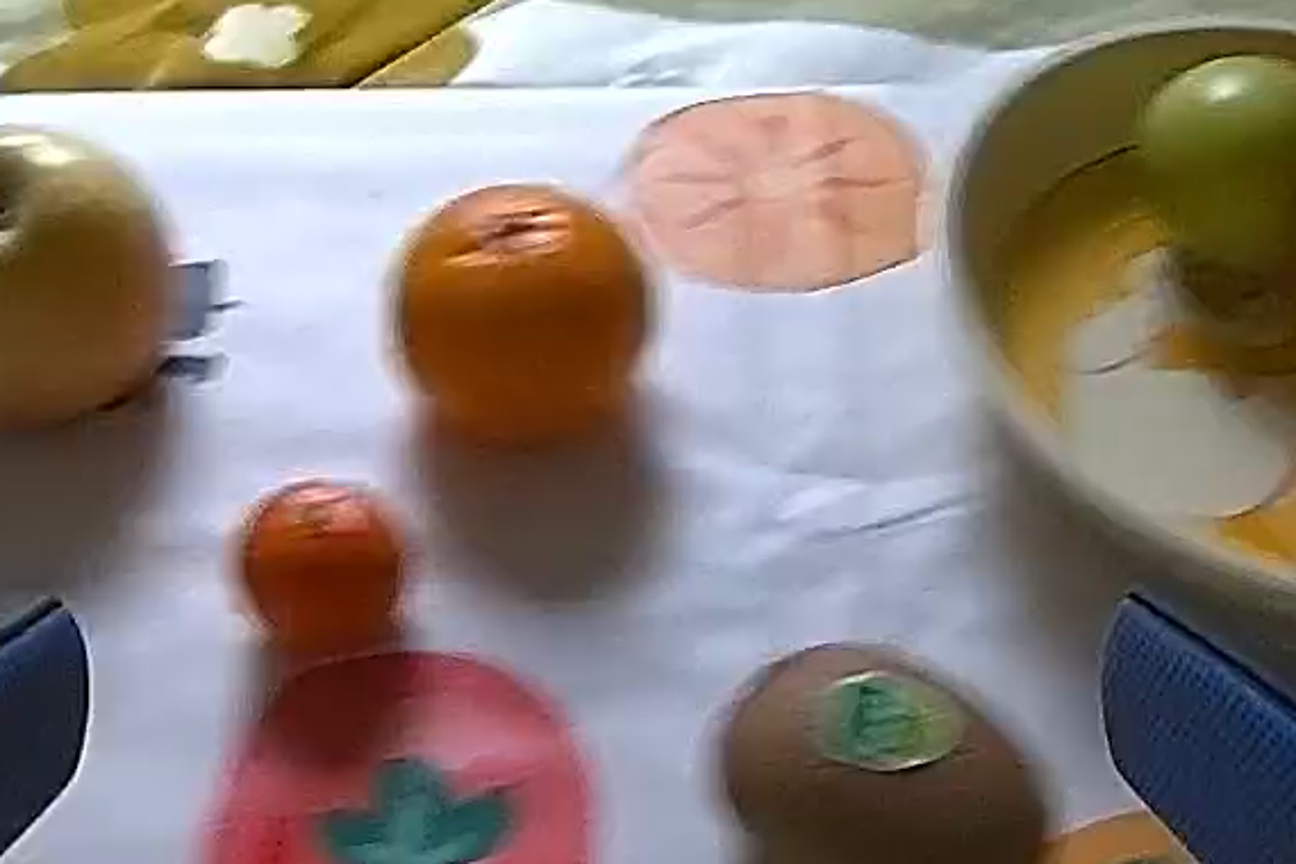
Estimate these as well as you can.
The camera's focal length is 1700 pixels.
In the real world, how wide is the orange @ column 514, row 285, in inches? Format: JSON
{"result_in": 2}
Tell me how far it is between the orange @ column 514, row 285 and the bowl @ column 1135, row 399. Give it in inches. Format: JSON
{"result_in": 6}
